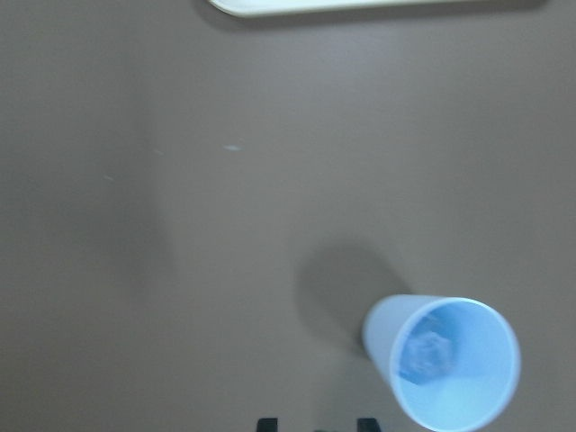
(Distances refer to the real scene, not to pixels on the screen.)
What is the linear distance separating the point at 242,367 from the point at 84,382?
0.355ft

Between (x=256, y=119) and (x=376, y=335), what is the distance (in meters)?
0.176

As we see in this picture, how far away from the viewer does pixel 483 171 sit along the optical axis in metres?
0.333

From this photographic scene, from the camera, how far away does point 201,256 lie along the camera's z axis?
0.301 metres

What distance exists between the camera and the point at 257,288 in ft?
1.001

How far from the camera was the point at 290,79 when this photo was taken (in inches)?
12.37

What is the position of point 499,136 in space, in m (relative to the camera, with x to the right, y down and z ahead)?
(0.169, -0.066, 0.336)

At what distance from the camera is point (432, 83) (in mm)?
330

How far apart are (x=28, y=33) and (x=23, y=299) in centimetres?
18.4

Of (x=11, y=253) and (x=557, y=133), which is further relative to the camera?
(x=557, y=133)

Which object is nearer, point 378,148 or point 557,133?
point 378,148

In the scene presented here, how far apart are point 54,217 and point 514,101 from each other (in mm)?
361

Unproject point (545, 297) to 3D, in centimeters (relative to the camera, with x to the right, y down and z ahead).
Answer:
(20.7, 6.4, 33.6)

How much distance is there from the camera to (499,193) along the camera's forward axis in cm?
33.4

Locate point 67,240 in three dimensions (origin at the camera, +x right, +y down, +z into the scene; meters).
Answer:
(-0.153, 0.015, 0.289)

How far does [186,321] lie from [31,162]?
0.153 m

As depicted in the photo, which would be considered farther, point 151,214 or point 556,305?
point 556,305

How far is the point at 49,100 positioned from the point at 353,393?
0.993 ft

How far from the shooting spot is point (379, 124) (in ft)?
1.058

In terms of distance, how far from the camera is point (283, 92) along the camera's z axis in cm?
31.3

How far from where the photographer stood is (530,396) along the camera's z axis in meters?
0.331
